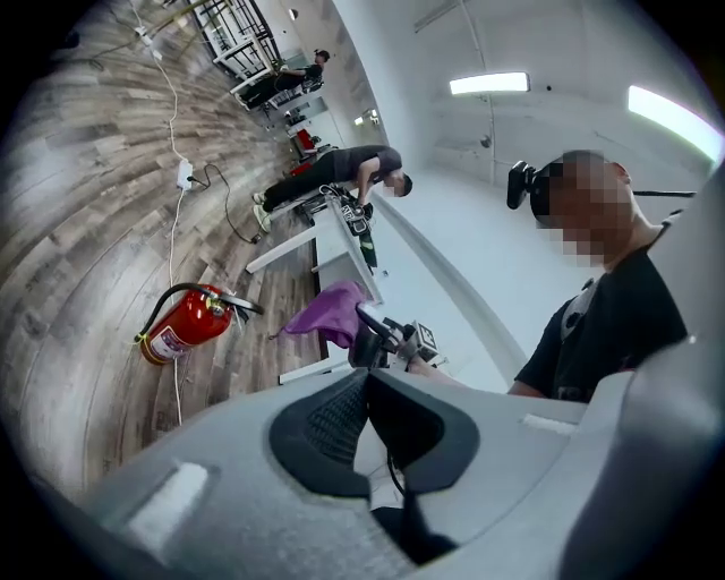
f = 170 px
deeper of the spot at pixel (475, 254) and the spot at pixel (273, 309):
spot at pixel (475, 254)
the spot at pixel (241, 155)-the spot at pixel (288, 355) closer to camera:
spot at pixel (288, 355)
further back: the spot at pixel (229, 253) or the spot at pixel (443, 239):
spot at pixel (443, 239)
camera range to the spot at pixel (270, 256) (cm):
100
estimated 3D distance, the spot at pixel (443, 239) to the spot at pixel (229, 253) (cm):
186
